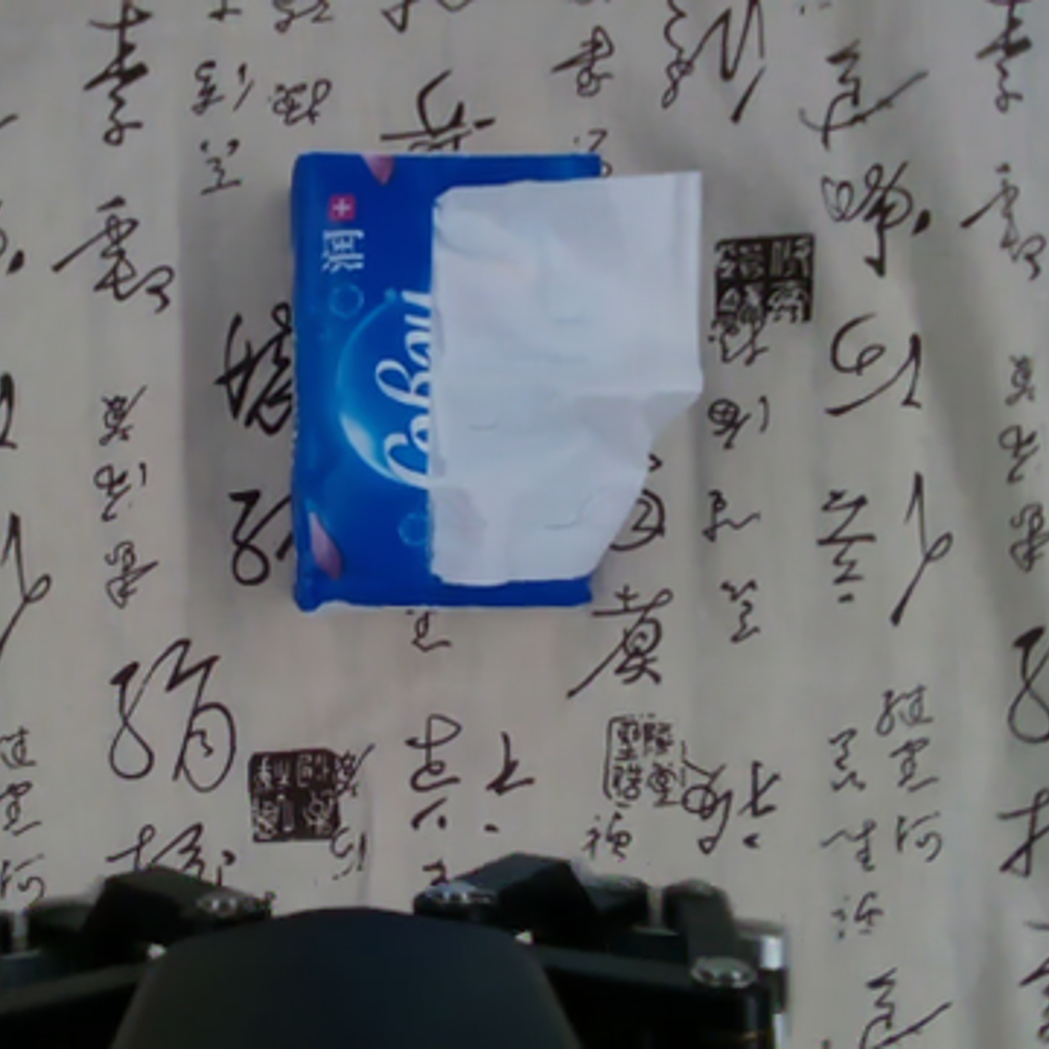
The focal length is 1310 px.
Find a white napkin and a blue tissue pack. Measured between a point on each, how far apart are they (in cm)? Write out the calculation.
White napkin: at (566, 257), depth ≈ 39.0 cm
Blue tissue pack: at (359, 193), depth ≈ 39.5 cm
Difference in the image plane ≈ 6.5 cm
Depth difference = 39.5 - 39.0 = 0.5 cm
Distance = √(difference in the image plane² + depth difference²) = √(6.5² + 0.5²) = 6.5 cm
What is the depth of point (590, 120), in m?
0.441
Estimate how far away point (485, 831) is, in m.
0.443
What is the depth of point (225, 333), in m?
0.442
